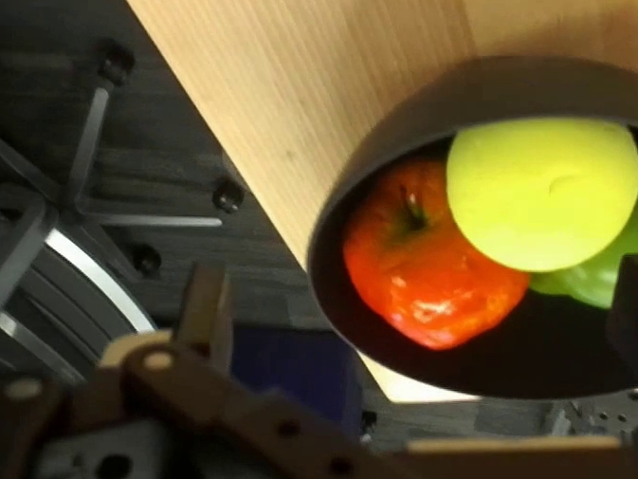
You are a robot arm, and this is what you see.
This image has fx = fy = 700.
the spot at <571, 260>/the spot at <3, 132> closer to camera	spot at <571, 260>
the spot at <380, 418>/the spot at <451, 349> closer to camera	spot at <451, 349>
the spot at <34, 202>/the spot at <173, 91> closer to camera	spot at <34, 202>
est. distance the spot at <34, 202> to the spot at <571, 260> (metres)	1.2
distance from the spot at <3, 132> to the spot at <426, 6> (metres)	1.6
